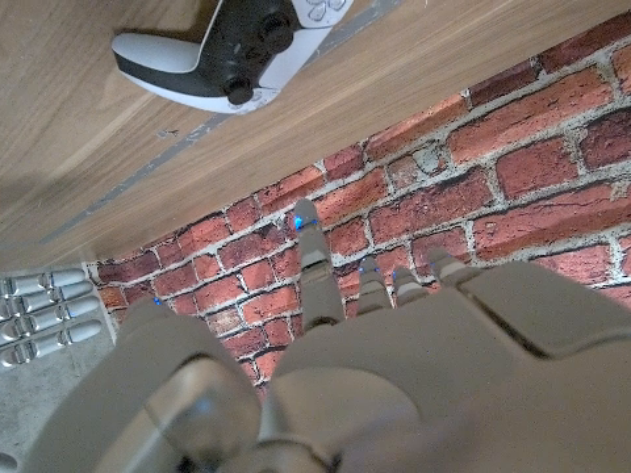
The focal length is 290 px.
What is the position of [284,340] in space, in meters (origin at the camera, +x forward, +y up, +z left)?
(0.706, -0.234, 0.073)

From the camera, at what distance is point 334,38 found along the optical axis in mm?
267

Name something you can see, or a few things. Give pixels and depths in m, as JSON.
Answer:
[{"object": "joysticks", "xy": [239, 47], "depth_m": 0.181}]

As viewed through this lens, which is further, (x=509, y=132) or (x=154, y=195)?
(x=154, y=195)

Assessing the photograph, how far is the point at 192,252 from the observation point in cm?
78.8

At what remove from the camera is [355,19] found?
25.1 cm

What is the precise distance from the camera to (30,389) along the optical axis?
0.653 metres

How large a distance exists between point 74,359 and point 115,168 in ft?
2.024

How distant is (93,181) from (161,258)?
48.7 centimetres

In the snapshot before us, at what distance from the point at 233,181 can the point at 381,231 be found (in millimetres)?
283

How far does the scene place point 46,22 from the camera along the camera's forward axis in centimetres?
18.5

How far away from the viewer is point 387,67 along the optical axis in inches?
13.19

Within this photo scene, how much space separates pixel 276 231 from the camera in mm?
682

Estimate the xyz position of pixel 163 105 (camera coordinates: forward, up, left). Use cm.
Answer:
(28.7, 11.4, 14.4)

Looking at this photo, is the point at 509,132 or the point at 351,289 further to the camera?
the point at 351,289

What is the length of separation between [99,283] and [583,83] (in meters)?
1.103

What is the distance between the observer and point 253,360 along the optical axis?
753 millimetres

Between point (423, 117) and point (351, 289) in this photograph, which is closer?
point (423, 117)
